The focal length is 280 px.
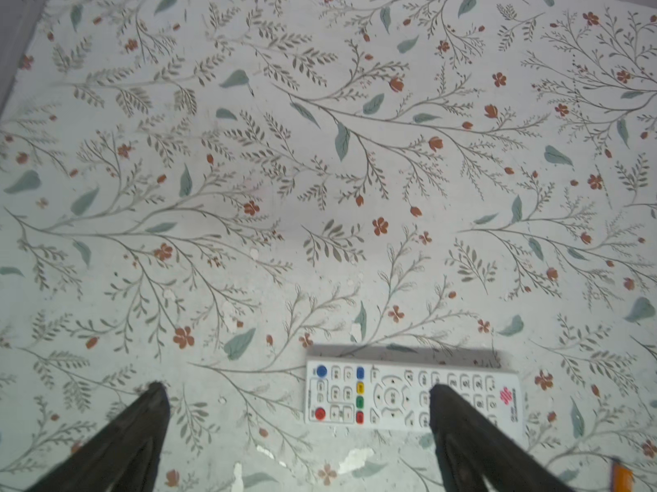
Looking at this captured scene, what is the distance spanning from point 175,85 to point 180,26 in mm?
68

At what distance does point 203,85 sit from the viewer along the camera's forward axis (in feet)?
0.91

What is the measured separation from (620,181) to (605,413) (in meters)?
0.22

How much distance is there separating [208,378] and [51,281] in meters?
0.17

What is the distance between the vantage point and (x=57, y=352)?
0.720 feet

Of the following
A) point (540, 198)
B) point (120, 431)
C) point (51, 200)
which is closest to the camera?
point (120, 431)

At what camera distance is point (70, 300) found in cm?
22.7

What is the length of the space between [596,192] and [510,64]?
159 mm

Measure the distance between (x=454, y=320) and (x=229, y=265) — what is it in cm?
21.8

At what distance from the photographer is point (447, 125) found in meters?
0.31

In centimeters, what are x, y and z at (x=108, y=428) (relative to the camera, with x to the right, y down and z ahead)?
(-5.6, 4.3, 6.5)

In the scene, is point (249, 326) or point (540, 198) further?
point (540, 198)

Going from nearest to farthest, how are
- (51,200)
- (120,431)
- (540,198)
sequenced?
(120,431) < (51,200) < (540,198)

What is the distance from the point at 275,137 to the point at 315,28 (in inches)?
5.20

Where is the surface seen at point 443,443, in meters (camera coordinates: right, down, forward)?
(0.035, 0.057, 0.089)

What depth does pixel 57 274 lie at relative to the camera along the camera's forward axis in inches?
9.01

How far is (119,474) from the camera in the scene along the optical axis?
0.213 feet

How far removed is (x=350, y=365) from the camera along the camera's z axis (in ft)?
0.78

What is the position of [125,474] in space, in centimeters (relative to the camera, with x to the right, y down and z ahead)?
(-5.4, 5.7, 6.9)

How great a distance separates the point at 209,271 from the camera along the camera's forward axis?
24.8cm

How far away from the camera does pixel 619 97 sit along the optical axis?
341mm

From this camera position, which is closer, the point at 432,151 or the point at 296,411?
the point at 296,411
